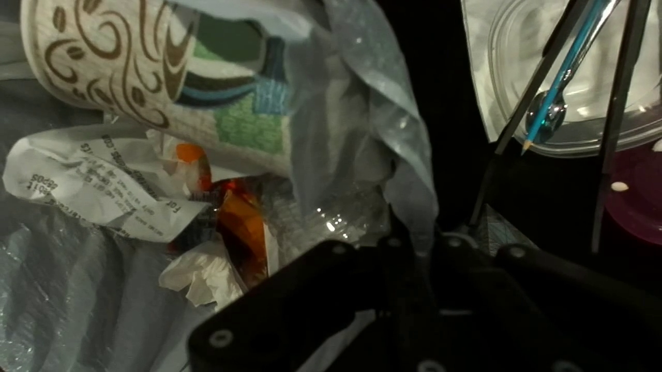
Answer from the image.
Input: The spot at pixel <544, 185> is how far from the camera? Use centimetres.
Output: Roughly 45.6 cm from the viewpoint.
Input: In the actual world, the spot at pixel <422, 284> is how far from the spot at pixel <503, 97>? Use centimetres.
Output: The distance is about 30.2 cm.
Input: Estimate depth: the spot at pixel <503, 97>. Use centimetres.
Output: The spot at pixel <503, 97> sits about 34.7 cm away.
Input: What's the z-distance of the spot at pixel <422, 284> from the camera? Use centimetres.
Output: 9.7 cm or so.
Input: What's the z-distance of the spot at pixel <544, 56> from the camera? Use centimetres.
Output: About 30.7 cm.
